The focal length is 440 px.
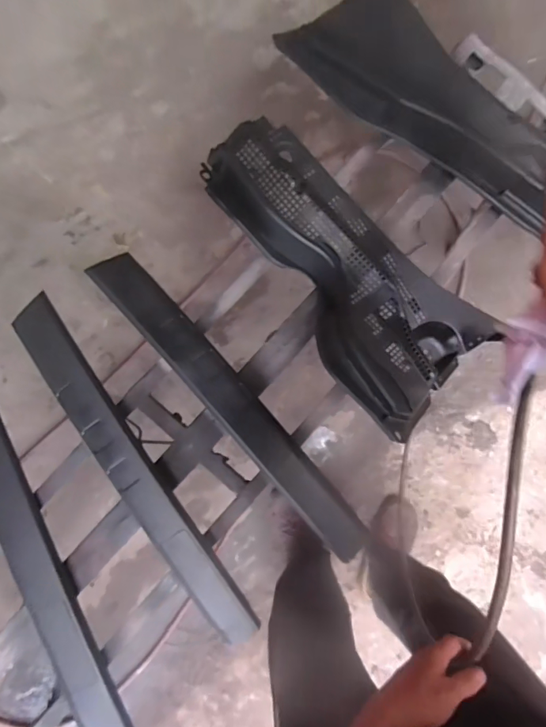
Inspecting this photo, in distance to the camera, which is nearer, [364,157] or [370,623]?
[364,157]

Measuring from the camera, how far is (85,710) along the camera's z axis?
629mm

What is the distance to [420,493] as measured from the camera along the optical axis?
47.44 inches

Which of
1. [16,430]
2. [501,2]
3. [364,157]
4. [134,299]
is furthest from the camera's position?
[501,2]

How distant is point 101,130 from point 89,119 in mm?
36

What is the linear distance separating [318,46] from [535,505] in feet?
3.97

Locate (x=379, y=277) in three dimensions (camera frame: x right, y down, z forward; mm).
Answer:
(168, -136, 690)

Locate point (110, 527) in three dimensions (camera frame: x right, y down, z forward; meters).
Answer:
(-0.253, 0.255, 0.678)

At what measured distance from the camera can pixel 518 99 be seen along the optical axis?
0.79m

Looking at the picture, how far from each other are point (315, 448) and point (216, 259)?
593 mm

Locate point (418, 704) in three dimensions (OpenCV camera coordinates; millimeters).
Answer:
(147, 346, 442)

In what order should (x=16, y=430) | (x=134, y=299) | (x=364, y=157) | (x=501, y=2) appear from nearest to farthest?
(x=134, y=299), (x=364, y=157), (x=16, y=430), (x=501, y=2)

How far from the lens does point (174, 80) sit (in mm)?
1194

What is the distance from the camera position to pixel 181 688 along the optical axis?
1.13 meters

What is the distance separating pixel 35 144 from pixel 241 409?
39.20 inches

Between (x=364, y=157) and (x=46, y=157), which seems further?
(x=46, y=157)

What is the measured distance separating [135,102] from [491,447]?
135.3 cm

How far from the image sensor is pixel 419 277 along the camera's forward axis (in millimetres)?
726

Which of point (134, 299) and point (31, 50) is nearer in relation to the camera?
point (134, 299)

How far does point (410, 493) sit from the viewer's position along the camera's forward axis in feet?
3.96

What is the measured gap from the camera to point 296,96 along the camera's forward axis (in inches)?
48.98

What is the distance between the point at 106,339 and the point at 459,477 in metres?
1.01

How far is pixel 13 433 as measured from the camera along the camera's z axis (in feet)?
3.57
